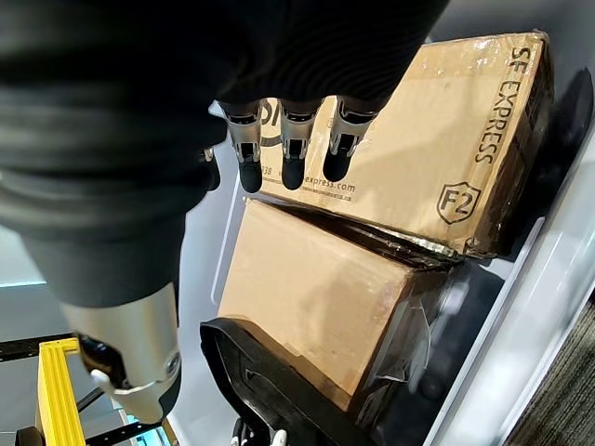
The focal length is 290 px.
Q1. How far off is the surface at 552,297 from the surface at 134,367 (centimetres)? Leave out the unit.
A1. 17.4

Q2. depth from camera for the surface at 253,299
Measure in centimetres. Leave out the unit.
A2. 36.0

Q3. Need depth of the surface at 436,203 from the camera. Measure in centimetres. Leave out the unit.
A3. 19.7

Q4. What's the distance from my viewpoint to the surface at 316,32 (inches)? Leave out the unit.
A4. 2.6

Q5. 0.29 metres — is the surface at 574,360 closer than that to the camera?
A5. Nope.

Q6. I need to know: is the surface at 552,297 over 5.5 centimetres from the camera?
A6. Yep.

